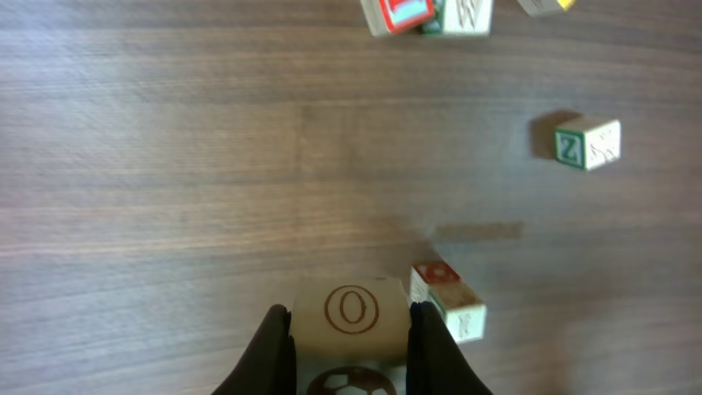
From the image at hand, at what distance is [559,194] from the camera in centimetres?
30.1

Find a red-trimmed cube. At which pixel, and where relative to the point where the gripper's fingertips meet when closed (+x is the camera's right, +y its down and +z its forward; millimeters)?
[437, 272], offset (67, 25, 184)

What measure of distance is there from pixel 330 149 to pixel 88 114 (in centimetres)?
14.3

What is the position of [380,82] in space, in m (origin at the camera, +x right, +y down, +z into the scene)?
(0.018, -0.076, 0.235)

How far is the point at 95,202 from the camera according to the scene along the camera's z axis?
21.8 cm

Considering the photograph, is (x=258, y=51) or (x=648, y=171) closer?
(x=258, y=51)

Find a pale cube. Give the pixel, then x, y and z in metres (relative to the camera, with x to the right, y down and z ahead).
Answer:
[351, 313], at (0.000, 0.028, 0.086)

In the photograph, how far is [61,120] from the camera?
0.656 feet

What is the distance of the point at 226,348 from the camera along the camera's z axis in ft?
0.897

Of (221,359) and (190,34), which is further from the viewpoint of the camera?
(221,359)

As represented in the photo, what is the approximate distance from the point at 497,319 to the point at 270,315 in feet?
0.998

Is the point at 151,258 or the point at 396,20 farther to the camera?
the point at 151,258

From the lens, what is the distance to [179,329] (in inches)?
10.21

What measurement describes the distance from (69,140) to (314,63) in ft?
0.493

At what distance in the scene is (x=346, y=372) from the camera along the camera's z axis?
0.083m

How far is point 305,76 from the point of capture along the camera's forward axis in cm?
22.3

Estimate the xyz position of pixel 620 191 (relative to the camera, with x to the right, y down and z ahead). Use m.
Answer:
(0.239, -0.006, 0.316)

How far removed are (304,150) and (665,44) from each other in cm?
29.4

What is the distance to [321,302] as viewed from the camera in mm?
88
